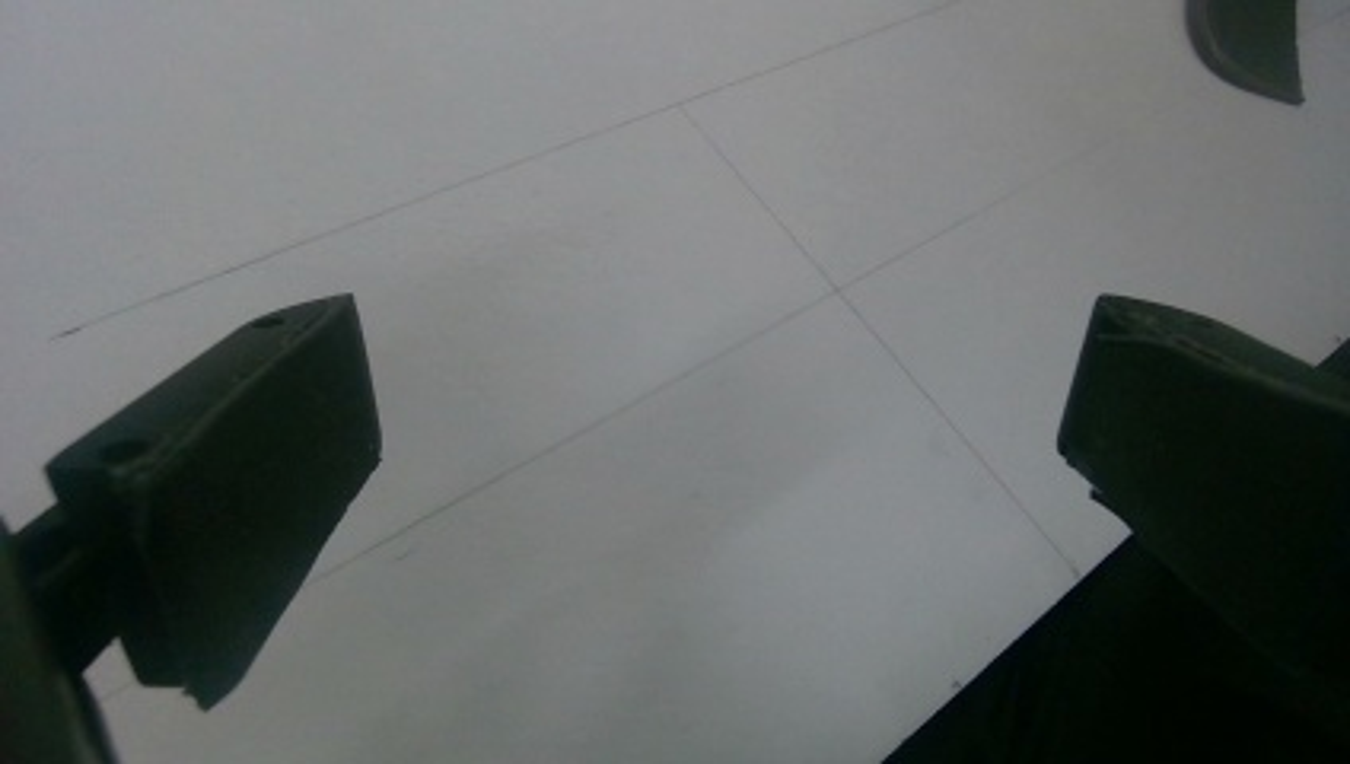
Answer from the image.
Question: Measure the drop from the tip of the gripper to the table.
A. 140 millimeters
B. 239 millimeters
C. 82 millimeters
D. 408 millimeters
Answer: C. 82 millimeters

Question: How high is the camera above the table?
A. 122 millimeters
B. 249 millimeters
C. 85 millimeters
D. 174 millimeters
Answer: D. 174 millimeters

